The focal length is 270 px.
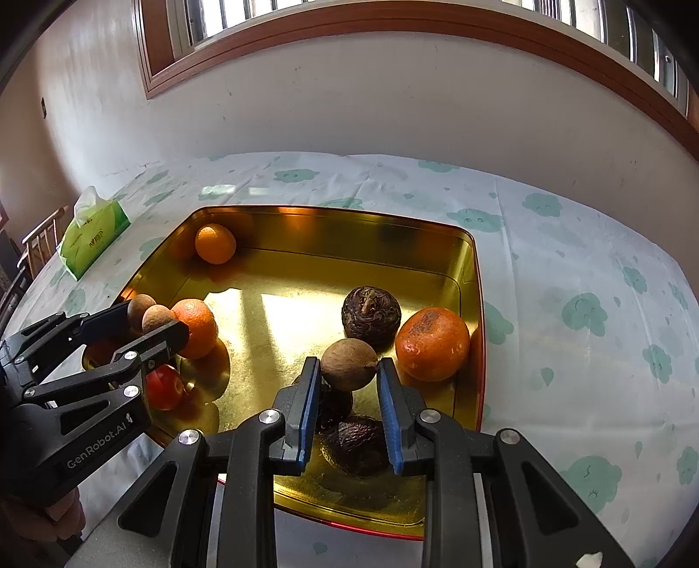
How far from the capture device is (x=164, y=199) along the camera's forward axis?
363 mm

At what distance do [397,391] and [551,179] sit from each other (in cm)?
52.4

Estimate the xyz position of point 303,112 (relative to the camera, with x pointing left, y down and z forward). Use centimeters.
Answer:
(9.2, -38.0, 45.8)

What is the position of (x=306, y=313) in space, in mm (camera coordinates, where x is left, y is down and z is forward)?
(30, 12, 190)

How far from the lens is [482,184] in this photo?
303 mm

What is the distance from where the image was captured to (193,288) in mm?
213

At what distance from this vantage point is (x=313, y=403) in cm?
8.9

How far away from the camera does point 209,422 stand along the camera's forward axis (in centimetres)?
13.9

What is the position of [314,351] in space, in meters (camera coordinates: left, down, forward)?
(0.021, 0.035, 0.169)

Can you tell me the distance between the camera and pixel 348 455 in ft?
0.342

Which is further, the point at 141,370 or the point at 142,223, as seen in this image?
the point at 142,223

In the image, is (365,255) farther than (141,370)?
Yes

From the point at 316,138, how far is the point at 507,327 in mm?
514

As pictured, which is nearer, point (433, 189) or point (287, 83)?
point (433, 189)

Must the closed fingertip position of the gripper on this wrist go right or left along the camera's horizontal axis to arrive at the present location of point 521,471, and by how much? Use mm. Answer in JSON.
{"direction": "right", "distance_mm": 43}

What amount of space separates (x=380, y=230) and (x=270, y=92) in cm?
50.1

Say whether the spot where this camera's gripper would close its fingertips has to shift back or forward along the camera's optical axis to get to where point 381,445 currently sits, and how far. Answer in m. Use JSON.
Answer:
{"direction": "back", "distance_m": 0.023}

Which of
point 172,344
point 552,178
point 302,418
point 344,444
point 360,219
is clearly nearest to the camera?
point 302,418

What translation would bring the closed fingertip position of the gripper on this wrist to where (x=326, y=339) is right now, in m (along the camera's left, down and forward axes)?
(0.016, -0.008, 0.045)

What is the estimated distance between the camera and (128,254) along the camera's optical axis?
268mm

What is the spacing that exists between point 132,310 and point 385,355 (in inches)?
6.64

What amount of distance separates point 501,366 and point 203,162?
58.9 centimetres

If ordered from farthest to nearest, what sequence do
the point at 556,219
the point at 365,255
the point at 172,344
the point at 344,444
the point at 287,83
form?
the point at 287,83 → the point at 556,219 → the point at 365,255 → the point at 172,344 → the point at 344,444

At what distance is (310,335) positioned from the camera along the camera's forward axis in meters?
0.178

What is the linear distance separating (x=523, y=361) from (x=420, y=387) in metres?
0.077

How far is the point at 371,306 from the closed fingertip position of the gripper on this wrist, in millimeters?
43

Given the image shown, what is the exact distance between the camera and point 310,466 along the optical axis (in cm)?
12.3
